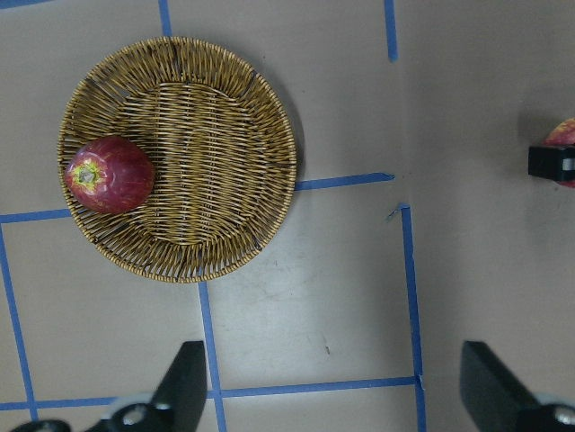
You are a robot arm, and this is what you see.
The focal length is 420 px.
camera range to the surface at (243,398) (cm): 50.2
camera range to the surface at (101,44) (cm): 46.4
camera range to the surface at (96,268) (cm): 49.5
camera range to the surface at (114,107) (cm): 46.0
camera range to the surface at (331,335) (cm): 48.6
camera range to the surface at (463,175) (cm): 45.3
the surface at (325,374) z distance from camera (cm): 49.2
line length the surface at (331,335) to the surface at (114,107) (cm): 35.6
